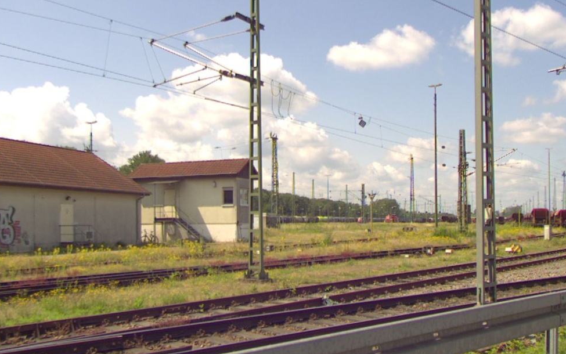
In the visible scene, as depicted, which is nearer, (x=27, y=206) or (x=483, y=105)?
(x=483, y=105)

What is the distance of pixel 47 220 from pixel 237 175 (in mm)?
14886

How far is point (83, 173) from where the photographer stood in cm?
3624

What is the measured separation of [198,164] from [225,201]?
3.68 metres

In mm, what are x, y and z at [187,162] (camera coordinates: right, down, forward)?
(-7575, -1085, 45519)

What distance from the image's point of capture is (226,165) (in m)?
43.5

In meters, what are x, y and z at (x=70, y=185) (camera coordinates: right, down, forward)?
(-12.15, 0.49, 32.45)

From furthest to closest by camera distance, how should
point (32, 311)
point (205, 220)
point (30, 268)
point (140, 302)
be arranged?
point (205, 220) > point (30, 268) > point (140, 302) > point (32, 311)

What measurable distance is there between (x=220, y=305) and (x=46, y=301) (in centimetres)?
371

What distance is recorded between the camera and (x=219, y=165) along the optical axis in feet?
143

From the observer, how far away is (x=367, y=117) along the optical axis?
1270 inches

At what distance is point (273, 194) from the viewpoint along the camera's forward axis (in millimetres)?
76929

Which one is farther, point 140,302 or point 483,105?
point 140,302

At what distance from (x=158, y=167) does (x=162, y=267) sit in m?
26.2

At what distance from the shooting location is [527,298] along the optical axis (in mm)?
12317

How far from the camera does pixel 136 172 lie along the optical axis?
4585 cm

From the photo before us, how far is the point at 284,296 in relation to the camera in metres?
13.1

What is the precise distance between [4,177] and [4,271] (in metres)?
11.5

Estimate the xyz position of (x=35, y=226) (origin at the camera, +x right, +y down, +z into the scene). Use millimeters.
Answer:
(-13480, 2558, 30705)

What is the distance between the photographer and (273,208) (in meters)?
76.7

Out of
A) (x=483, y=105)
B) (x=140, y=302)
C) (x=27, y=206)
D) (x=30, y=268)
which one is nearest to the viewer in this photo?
(x=483, y=105)

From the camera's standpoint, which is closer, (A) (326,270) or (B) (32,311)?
(B) (32,311)

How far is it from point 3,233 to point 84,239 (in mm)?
6139
